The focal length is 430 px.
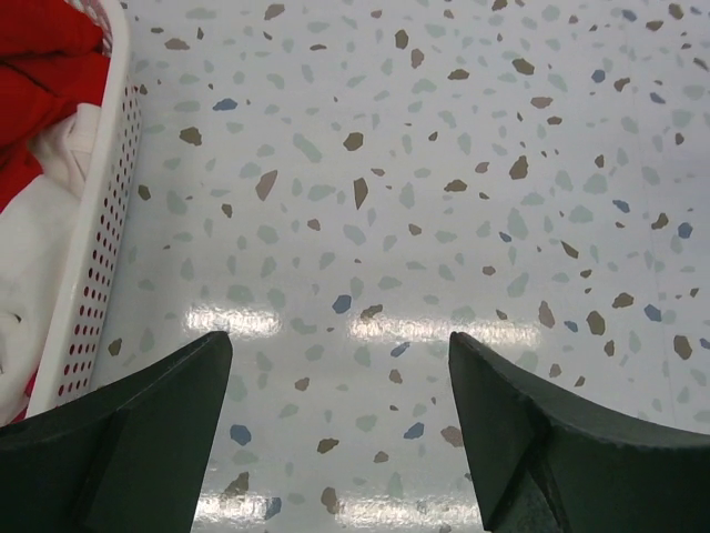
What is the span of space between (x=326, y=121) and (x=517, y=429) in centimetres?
31.8

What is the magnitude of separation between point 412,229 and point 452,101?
124 mm

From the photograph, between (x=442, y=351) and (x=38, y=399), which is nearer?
(x=38, y=399)

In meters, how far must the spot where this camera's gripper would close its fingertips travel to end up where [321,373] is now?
0.168

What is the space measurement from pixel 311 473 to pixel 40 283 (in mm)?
198

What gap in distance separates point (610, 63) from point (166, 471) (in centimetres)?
46.8

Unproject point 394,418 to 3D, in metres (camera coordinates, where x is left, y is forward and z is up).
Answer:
(-0.023, 0.304, -0.104)

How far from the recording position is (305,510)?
285 millimetres

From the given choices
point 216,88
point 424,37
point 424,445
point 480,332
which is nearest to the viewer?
point 424,445

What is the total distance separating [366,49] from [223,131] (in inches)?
5.71

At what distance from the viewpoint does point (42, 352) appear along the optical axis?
0.727 feet

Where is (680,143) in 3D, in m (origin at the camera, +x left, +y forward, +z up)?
(-0.283, 0.379, 0.112)

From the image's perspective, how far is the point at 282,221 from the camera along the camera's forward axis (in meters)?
0.333

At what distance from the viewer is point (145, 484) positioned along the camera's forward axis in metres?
0.088

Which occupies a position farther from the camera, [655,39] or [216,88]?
[655,39]

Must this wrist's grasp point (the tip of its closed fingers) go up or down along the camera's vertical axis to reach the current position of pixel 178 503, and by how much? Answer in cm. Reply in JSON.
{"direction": "down", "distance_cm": 3.2}

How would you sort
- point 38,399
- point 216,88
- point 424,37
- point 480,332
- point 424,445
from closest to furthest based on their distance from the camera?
1. point 38,399
2. point 424,445
3. point 480,332
4. point 216,88
5. point 424,37

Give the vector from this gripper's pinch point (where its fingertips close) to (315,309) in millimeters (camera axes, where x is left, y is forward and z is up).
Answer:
(26, 171, -4)

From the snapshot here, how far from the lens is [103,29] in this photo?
29.4cm

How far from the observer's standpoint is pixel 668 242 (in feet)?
1.163

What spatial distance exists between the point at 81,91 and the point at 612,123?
0.415m

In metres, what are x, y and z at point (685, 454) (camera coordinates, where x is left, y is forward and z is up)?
(-0.033, 0.043, -0.019)

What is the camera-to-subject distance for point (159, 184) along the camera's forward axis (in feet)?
1.091

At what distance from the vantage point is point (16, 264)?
8.45 inches

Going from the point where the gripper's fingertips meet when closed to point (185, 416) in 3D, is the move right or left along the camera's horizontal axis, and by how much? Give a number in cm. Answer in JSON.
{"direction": "left", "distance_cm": 3.6}

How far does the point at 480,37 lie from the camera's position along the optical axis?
39.1cm

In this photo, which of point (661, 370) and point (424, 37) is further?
point (424, 37)
